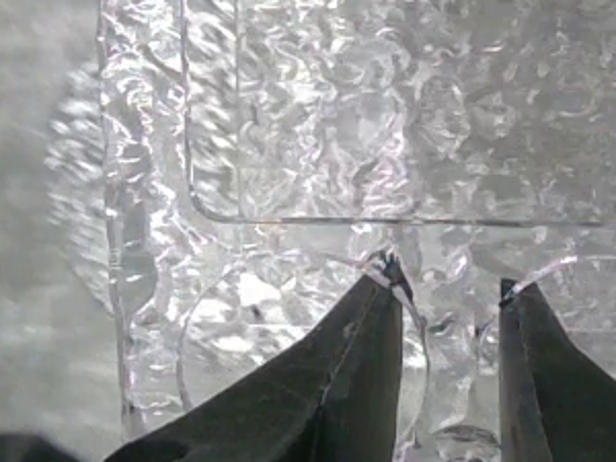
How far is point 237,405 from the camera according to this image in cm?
9.3

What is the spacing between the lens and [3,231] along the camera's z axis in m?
0.31

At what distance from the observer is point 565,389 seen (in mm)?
90

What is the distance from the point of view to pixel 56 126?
29.7cm

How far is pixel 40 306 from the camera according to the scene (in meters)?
0.31

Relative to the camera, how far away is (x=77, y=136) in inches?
11.67

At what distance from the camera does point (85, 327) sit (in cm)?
30.7

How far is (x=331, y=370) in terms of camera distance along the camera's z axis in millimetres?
100
